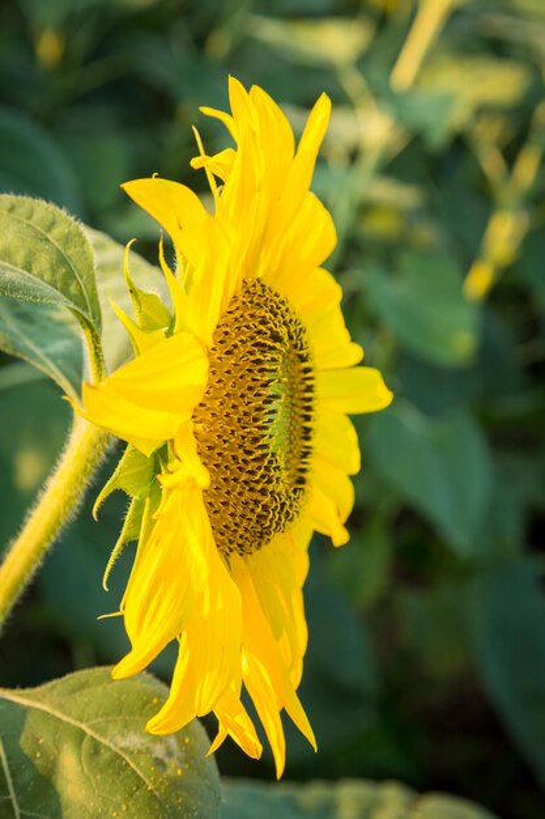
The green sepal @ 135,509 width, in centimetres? 1.5 centimetres
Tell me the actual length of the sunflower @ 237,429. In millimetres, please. 184 millimetres
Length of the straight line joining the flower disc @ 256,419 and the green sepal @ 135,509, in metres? 0.068 metres
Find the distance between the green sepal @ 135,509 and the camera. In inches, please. 20.4 inches
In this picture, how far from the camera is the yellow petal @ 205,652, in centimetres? 52.0 centimetres
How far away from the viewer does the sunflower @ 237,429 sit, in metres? 0.560 metres
